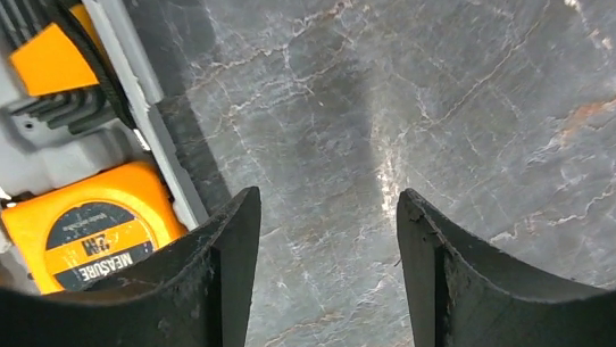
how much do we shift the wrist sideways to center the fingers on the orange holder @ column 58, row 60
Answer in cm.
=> Just about 9.9 cm to the left.
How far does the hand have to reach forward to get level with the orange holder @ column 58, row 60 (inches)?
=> Still 1.9 in.
